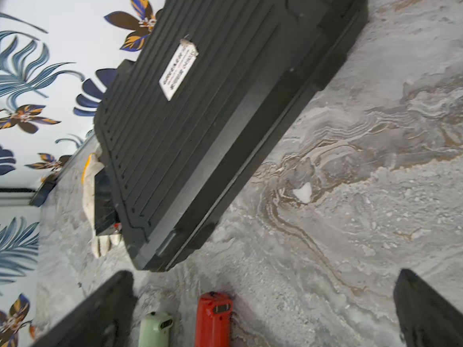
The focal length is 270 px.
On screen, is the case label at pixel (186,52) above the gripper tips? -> yes
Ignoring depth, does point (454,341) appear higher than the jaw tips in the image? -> no
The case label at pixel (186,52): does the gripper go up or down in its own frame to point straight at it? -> up
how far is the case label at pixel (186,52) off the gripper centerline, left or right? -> left 9.2 centimeters
